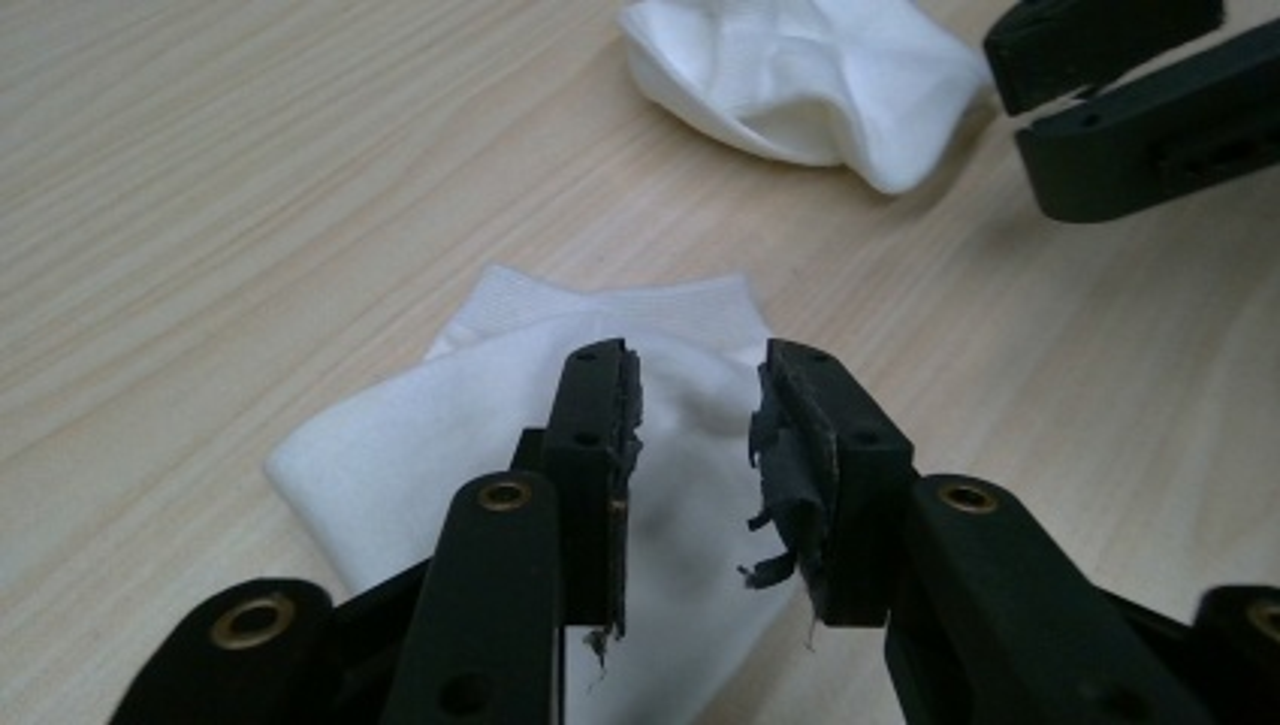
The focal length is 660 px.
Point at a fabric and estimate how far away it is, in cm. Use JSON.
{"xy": [825, 83], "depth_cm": 15.4}
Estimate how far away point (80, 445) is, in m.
0.14
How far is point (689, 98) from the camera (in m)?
0.17
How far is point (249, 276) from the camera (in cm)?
15.9
